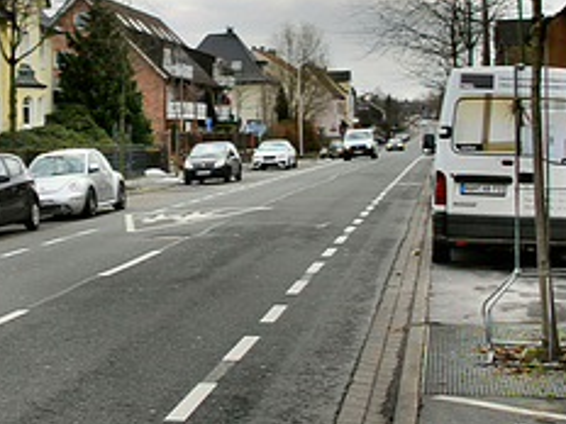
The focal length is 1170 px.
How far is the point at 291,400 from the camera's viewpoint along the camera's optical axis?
7.92m

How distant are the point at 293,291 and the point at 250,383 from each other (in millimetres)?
4958

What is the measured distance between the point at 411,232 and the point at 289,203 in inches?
344

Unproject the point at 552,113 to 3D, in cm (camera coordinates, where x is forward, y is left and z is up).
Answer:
(1508, -339, 127)

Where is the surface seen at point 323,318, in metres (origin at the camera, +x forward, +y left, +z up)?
(11.47, -0.37, -1.01)

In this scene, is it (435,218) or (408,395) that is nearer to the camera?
(408,395)

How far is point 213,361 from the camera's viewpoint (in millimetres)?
9183

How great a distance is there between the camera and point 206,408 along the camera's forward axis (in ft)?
25.0

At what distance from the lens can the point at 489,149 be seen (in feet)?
48.0

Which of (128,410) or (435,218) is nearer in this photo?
(128,410)

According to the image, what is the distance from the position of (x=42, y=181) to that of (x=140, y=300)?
46.1 ft

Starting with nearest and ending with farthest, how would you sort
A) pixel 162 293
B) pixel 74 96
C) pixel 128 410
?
pixel 128 410 < pixel 162 293 < pixel 74 96

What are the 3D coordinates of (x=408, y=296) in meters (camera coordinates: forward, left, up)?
(12.65, -1.31, -0.87)

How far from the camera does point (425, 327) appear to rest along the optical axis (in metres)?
10.4

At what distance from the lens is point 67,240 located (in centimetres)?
2018

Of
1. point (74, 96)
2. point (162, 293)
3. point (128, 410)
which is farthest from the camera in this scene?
point (74, 96)

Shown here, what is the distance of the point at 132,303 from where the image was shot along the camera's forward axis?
12231 millimetres

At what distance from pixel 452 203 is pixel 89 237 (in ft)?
26.5

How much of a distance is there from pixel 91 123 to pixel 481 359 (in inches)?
1871

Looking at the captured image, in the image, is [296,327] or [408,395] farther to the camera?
[296,327]

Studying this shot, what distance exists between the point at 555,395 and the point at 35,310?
18.9ft

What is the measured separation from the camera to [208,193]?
118 ft

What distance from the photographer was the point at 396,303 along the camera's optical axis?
12.3 metres
